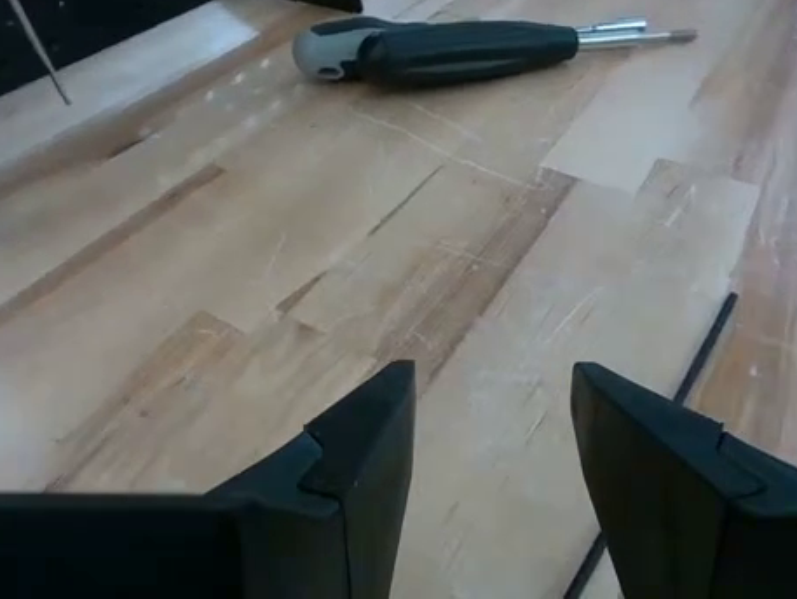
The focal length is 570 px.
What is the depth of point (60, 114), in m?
0.29
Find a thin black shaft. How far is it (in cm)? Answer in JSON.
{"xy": [593, 557], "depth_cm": 13.8}
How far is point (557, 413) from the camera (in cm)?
16.6
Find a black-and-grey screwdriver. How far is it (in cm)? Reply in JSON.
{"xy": [372, 49], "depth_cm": 28.0}
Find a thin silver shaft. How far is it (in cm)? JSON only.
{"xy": [49, 67], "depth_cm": 27.9}
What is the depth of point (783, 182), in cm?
23.9
